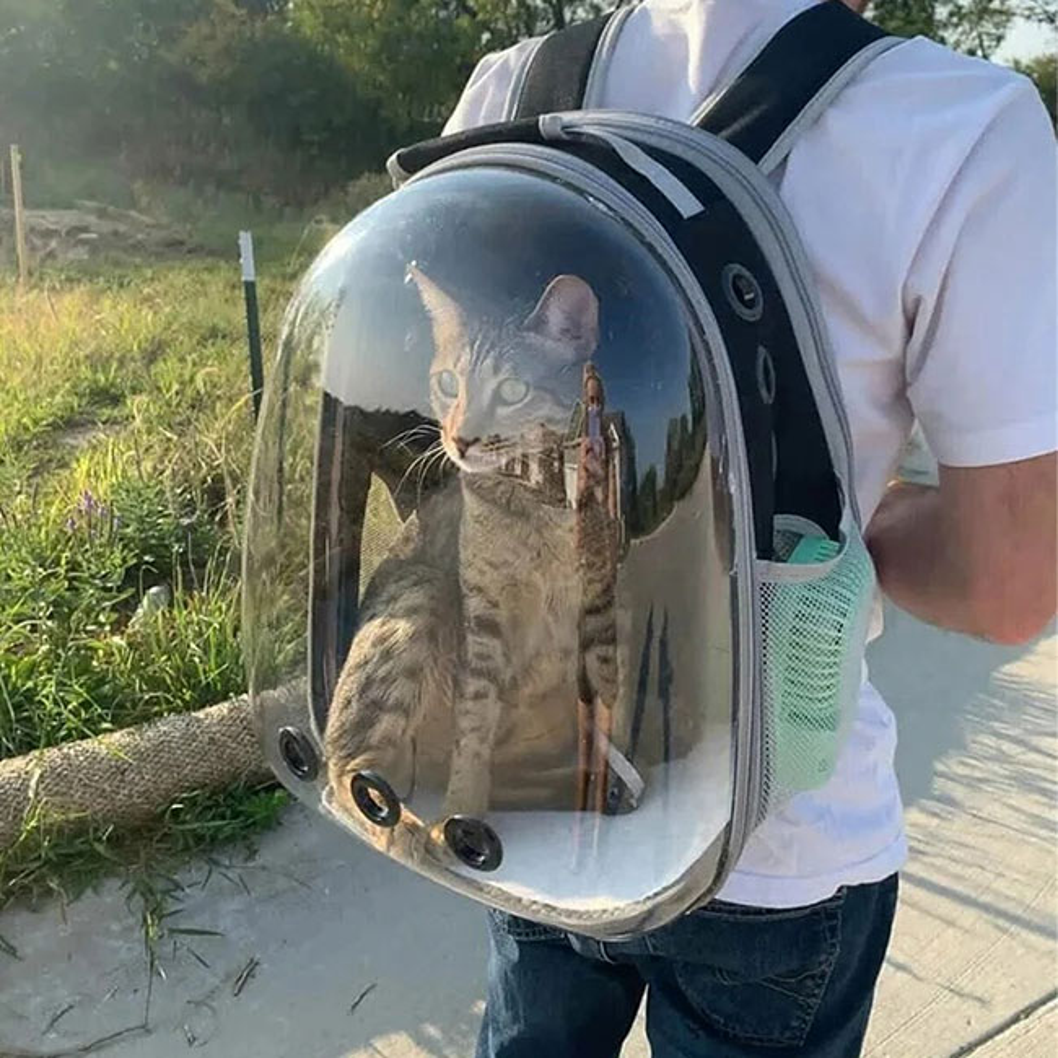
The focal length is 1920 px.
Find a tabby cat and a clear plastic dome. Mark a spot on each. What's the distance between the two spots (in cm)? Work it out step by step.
Tabby cat: at (487, 568), depth ≈ 116.1 cm
Clear plastic dome: at (500, 557), depth ≈ 115.5 cm
Difference in the image plane ≈ 1.1 cm
Depth difference = 116.1 - 115.5 = 0.6 cm
Distance = sqrt(difference in the image plane^2 + depth difference^2) = sqrt(1.1^2 + 0.6^2) = 1.3 cm
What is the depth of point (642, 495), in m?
1.113
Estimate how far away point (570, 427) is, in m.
1.106
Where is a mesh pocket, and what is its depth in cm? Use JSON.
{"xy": [811, 653], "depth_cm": 113.3}
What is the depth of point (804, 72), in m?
1.118
